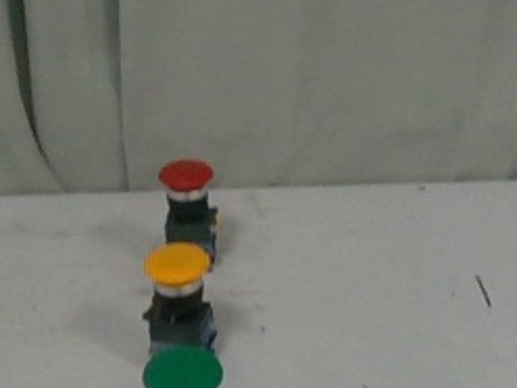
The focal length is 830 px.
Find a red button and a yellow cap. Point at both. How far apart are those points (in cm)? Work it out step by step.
Red button: at (182, 176), depth ≈ 57.8 cm
Yellow cap: at (178, 263), depth ≈ 48.2 cm
Difference in the image plane ≈ 5.9 cm
Depth difference = 57.8 - 48.2 = 9.6 cm
Total distance = sqrt(difference in the image plane^2 + depth difference^2) = sqrt(5.9^2 + 9.6^2) = 11.3 cm
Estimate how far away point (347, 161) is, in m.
0.70
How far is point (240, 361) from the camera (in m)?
0.53
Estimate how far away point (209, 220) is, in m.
0.59
